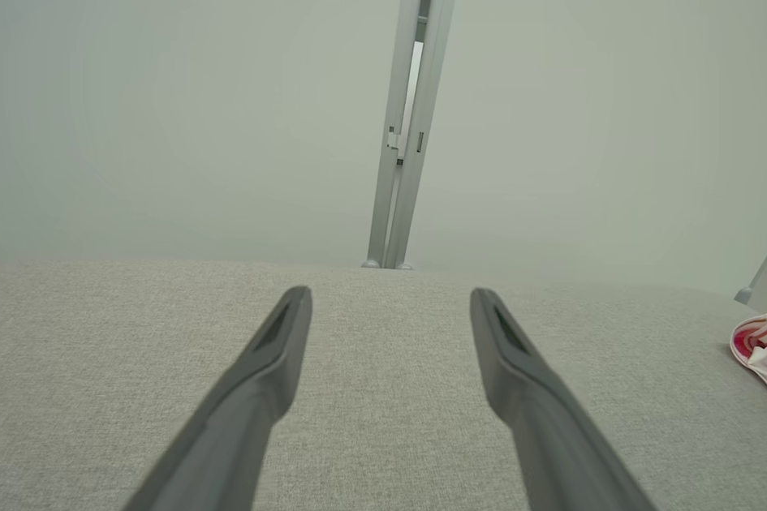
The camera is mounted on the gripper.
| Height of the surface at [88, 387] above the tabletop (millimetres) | 0 |
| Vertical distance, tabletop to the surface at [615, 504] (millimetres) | 165 |
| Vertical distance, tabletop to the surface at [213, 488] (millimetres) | 157 |
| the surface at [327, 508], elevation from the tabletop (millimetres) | 0 |
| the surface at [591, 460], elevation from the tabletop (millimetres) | 165 |
